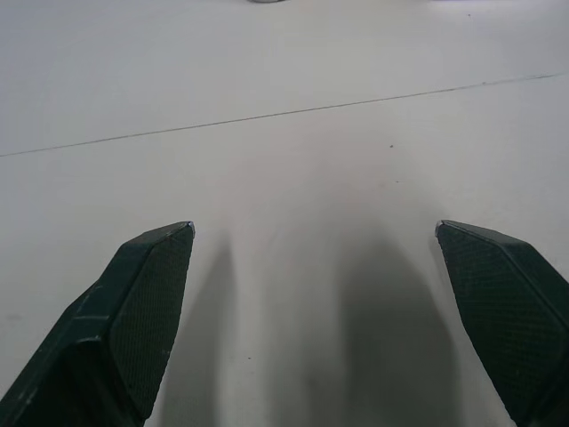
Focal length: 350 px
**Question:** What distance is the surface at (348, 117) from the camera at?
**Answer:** Depth: 15.7 centimeters.

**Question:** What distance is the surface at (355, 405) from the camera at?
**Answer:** Depth: 8.7 centimeters.

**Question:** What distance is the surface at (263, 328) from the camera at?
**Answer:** Depth: 10.3 centimeters.

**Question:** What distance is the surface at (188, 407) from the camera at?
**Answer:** Depth: 9.1 centimeters.

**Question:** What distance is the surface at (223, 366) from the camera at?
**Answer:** Depth: 9.7 centimeters.

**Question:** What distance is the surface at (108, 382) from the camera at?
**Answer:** Depth: 5.9 centimeters.

